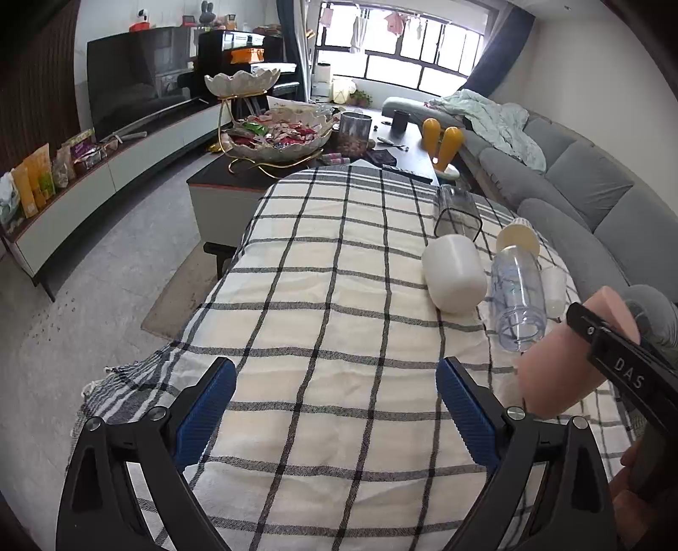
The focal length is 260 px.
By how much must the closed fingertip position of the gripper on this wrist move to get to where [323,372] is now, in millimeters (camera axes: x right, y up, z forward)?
(-11, -36, 80)

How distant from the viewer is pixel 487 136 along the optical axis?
1.48 m

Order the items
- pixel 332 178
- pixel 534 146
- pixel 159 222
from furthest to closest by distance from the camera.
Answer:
1. pixel 534 146
2. pixel 159 222
3. pixel 332 178

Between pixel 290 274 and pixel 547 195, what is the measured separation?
4.578 feet

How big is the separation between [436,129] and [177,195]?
1.47 metres

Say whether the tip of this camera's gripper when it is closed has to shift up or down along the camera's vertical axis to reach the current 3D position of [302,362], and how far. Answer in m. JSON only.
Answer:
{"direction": "down", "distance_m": 0.028}

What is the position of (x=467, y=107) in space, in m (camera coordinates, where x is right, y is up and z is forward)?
(1.235, 1.702, 1.774)

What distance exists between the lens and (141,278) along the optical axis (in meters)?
0.84

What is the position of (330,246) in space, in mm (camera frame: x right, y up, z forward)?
(-7, 50, 314)

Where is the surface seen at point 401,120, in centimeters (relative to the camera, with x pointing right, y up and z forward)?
(34.3, 88.8, 114.0)

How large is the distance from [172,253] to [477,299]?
3.648 ft

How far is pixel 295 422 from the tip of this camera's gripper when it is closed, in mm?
89

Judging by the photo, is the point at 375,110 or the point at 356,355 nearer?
the point at 356,355

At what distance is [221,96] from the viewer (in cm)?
45.3

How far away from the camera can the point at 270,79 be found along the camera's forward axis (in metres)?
0.46

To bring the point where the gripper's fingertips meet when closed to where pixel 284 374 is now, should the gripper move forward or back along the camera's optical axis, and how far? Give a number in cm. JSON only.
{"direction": "forward", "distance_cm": 7.5}

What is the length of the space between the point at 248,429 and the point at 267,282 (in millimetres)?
151

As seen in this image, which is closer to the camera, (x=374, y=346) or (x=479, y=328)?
(x=374, y=346)

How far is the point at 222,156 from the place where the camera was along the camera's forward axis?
2.244 ft

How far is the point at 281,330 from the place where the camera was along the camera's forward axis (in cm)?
23.2

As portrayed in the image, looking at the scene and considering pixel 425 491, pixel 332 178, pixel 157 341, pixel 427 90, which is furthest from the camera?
pixel 427 90

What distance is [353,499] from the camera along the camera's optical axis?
0.14 meters

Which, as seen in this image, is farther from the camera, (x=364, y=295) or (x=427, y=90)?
(x=427, y=90)

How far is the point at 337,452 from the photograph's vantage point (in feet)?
0.55

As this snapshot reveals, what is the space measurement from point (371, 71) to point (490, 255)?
461.0 centimetres

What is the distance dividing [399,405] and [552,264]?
431mm

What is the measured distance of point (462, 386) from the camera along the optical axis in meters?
0.09
